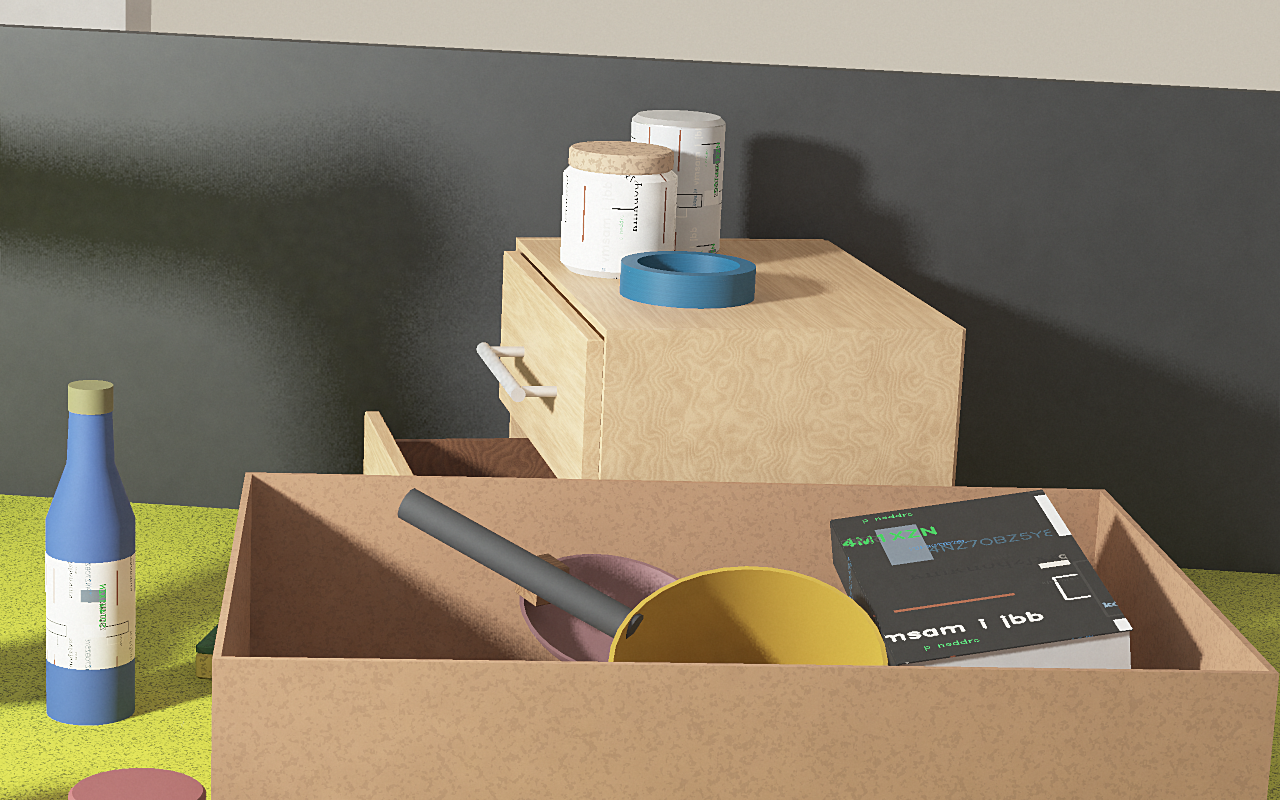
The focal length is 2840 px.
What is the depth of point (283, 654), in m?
1.969
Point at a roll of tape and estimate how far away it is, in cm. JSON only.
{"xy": [687, 279], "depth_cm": 204.4}
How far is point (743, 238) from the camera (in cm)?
239.1
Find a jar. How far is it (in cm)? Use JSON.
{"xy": [616, 205], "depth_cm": 212.9}
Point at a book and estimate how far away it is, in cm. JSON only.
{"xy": [980, 586], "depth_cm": 178.5}
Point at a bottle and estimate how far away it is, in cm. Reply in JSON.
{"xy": [90, 572], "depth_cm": 190.8}
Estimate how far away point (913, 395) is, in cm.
202.0
